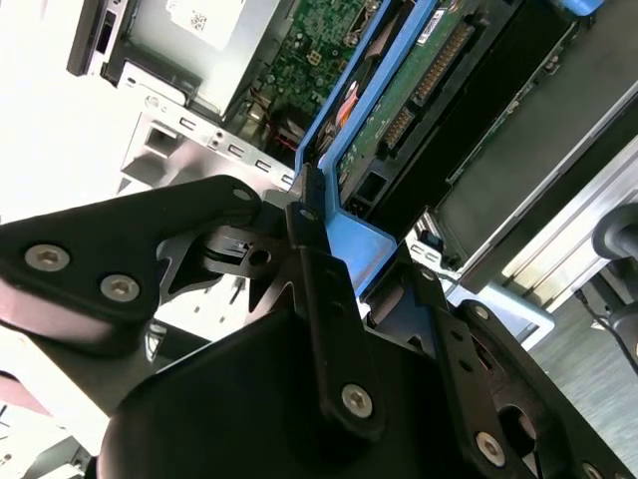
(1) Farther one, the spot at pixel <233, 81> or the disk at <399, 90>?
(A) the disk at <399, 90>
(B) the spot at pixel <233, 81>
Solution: (B)
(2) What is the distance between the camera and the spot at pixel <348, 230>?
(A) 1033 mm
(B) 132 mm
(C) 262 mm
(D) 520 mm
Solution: (B)
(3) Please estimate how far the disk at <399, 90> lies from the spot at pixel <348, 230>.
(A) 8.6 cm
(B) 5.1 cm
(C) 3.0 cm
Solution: (B)
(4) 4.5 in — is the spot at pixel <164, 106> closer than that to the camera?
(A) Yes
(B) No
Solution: (B)
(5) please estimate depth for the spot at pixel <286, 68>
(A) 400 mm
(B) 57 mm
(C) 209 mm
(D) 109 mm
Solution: (A)
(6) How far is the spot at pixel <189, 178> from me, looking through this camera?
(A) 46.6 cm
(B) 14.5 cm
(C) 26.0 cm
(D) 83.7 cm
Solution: (A)
